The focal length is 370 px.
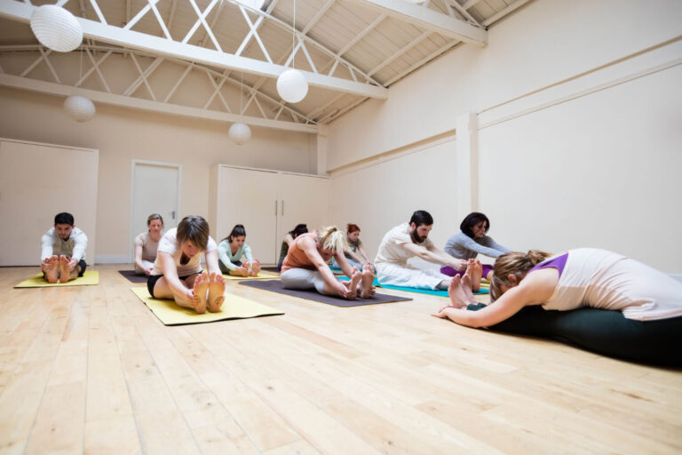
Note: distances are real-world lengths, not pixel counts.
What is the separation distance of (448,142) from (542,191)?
1.76 metres

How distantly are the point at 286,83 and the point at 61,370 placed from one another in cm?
356

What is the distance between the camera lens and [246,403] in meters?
1.05

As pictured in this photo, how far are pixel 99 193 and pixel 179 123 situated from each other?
2.15 m

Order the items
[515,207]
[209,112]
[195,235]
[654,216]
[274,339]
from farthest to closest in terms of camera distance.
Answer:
[209,112]
[515,207]
[654,216]
[195,235]
[274,339]

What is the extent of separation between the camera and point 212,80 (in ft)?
26.8

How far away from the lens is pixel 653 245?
3.41 m

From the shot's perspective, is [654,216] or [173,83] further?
[173,83]

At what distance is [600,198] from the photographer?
380 cm

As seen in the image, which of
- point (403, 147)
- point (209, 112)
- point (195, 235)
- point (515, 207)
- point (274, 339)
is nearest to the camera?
point (274, 339)

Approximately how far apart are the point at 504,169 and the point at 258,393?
458 cm

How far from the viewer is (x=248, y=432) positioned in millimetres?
888

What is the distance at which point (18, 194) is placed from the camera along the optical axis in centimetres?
624

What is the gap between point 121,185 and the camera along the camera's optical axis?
24.7 feet

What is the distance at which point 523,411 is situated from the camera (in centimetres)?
103

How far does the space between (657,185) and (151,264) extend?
5273 mm

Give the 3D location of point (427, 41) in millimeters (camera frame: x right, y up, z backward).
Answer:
(1322, 2840, -5680)

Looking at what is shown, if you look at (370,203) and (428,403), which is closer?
(428,403)

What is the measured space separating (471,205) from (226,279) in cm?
338

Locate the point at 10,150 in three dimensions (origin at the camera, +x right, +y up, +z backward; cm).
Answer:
(-551, 128, -619)

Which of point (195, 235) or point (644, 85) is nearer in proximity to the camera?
point (195, 235)

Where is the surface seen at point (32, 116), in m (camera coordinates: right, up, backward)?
(-5.66, 2.03, -6.82)

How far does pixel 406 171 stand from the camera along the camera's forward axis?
6617 mm
